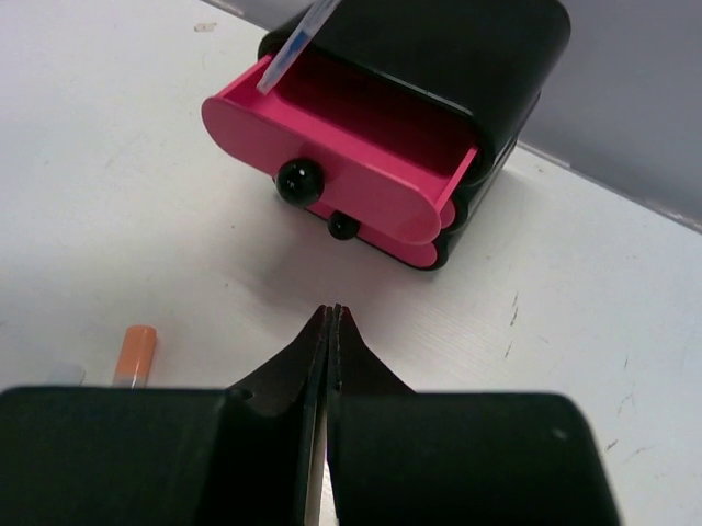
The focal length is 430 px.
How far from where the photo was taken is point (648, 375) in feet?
1.253

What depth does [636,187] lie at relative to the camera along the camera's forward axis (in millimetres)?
523

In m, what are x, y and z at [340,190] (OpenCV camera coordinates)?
(-0.007, -0.051, 0.276)

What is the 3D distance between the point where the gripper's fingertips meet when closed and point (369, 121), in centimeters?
21.0

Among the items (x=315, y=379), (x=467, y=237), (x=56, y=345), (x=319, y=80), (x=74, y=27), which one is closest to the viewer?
(x=315, y=379)

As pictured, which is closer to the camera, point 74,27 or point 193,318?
point 193,318

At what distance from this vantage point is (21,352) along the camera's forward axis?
0.349 metres

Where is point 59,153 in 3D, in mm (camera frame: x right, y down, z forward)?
(-321, -127, 468)

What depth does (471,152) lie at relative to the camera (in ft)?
0.920

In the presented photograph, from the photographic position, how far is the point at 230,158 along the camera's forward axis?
0.482m

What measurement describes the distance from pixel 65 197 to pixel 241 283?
21.4cm

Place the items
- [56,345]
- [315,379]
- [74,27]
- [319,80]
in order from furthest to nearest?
[74,27]
[56,345]
[319,80]
[315,379]

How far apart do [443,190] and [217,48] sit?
0.477 metres

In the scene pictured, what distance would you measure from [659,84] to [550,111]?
0.111 metres

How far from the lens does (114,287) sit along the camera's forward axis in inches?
15.21

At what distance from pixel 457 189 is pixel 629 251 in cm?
26.1

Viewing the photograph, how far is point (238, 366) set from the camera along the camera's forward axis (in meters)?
0.357

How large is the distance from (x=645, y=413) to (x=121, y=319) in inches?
18.04

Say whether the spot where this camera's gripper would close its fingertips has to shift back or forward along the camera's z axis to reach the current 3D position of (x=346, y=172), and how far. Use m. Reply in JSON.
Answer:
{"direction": "forward", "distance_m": 0.112}

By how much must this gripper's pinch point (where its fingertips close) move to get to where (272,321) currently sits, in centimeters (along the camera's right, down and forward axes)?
(-6.3, 3.0, 23.1)

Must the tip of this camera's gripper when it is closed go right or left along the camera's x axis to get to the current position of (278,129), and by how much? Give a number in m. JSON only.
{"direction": "left", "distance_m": 0.038}

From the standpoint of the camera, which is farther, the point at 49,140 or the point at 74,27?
the point at 74,27

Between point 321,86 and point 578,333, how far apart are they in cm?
31.7

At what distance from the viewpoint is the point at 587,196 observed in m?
0.495

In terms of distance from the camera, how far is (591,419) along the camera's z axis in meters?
0.356

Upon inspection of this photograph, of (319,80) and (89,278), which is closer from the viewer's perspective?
(319,80)

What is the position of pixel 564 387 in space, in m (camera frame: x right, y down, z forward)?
(0.185, 0.102, 0.370)
